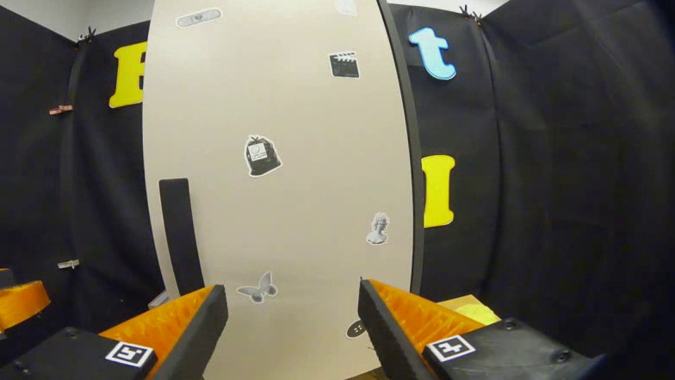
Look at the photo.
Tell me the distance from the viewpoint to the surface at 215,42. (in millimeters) 275 millimetres.
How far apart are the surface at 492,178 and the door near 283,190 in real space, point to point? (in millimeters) 988 millimetres.
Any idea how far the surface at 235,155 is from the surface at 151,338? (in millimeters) 260 millimetres.
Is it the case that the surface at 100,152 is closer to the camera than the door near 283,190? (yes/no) No.
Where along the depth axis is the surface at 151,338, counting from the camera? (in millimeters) 75 millimetres.
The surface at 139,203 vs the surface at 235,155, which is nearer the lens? The surface at 235,155.
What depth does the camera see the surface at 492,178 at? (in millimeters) 1020 millimetres.
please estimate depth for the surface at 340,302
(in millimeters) 384 millimetres.
